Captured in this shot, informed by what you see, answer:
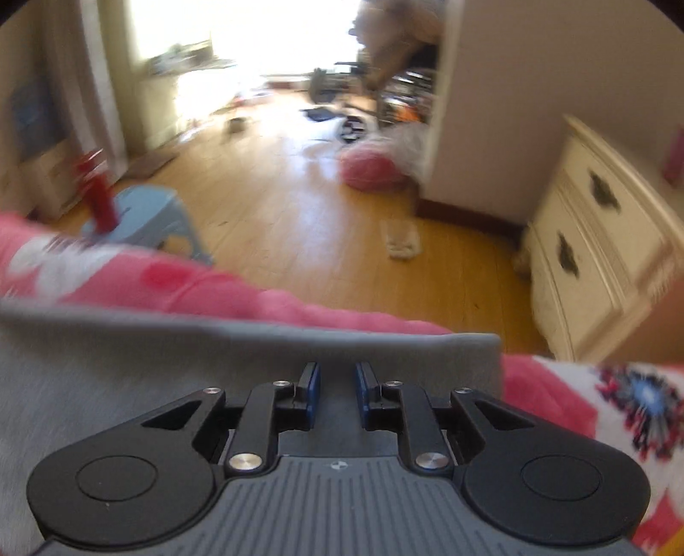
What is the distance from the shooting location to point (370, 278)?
922mm

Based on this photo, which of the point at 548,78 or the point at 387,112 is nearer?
the point at 548,78

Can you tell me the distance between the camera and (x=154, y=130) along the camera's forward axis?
1.47 metres

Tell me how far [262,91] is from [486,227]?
2179 mm

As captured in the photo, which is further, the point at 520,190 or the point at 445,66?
the point at 520,190

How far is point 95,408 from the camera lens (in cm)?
14.3

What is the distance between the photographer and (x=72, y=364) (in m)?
0.16

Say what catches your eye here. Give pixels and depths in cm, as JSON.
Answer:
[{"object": "blanket", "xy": [299, 305], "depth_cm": 22.6}, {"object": "dresser", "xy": [598, 239], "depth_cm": 48.1}, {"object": "blue stool", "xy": [153, 214], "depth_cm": 67.1}]

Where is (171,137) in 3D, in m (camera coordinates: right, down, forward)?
(-1.074, -0.999, 1.644)

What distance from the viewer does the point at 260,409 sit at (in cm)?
8.1

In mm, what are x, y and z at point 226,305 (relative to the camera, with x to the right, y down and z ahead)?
(-79, 7, 211)

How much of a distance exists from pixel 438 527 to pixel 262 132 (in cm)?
201.6

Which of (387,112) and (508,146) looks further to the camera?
(387,112)

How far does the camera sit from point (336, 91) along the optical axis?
1.43 meters

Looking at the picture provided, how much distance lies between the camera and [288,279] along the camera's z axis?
0.91 m

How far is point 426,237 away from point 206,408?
1064 mm

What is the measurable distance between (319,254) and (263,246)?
18.8 cm

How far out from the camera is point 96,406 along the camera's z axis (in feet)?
0.47
